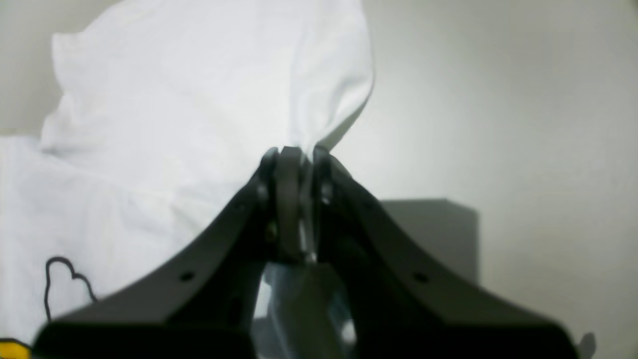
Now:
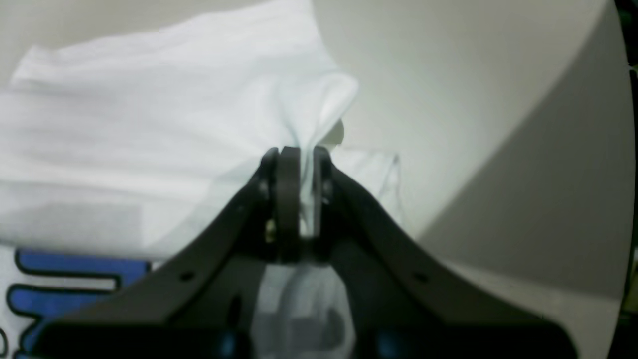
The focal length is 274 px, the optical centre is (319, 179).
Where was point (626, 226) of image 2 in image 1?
out of view
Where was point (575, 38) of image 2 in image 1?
out of view
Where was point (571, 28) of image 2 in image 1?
out of view
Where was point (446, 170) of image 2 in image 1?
out of view
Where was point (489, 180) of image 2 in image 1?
out of view
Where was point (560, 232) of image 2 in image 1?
out of view
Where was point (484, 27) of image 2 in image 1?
out of view
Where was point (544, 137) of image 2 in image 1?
out of view
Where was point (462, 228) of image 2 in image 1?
out of view
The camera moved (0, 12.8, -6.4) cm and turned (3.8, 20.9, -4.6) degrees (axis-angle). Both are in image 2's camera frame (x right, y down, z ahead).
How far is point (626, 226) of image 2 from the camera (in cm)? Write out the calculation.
Same point in image 1: out of view, so can't triangulate
Depth by eye ≈ 19.7 cm
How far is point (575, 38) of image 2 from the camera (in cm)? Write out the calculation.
Same point in image 1: out of view, so can't triangulate
Depth by eye ≈ 20.6 cm
